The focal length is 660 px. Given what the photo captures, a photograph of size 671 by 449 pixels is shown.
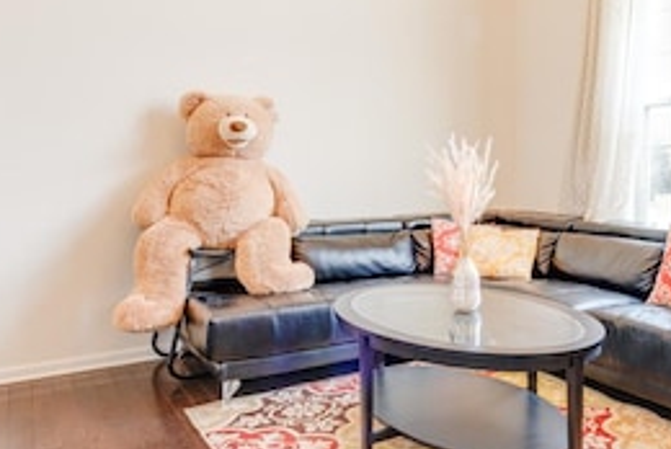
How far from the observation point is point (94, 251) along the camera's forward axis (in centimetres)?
400

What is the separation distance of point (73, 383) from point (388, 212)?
6.63 feet

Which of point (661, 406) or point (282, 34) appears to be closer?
point (661, 406)

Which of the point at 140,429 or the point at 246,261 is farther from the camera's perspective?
the point at 246,261

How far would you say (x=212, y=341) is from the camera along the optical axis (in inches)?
128

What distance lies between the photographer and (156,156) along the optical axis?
13.4ft

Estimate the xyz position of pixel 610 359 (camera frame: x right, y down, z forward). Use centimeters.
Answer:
(119, 59, 270)

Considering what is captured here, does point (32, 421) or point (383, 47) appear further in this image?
point (383, 47)

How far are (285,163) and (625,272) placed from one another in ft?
7.12

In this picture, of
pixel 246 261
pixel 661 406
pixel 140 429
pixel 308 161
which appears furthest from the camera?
pixel 308 161

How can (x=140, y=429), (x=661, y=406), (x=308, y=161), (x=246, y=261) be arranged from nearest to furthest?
(x=661, y=406) < (x=140, y=429) < (x=246, y=261) < (x=308, y=161)

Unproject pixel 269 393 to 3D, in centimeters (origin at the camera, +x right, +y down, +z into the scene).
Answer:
(-26, 80, 339)

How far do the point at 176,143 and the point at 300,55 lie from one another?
0.91m

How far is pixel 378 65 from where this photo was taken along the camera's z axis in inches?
177

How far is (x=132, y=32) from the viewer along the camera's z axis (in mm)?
3949

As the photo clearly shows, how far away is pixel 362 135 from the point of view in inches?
176

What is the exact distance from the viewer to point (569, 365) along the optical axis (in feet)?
6.43

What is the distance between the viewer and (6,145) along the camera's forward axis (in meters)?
3.81

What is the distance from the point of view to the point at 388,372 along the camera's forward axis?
3.01 metres

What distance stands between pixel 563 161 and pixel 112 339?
295cm

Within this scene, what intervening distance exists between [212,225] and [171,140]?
0.65 m

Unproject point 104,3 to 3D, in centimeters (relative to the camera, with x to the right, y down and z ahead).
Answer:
(-116, -119, 389)

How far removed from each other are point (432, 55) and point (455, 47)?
21cm
